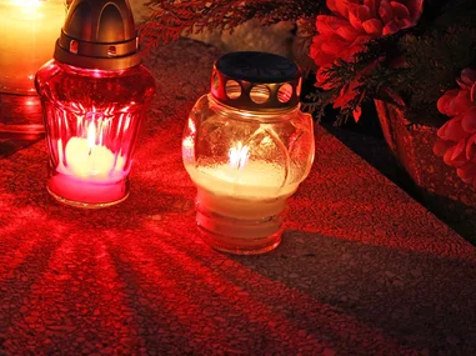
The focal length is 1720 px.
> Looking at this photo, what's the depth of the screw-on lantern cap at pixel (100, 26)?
Estimated at 124.2 cm.
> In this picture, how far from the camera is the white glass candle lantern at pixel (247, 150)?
121.5 cm, roughly.
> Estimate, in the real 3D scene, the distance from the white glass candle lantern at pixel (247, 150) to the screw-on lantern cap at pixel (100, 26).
approx 13.9 cm
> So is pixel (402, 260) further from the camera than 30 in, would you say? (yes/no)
yes
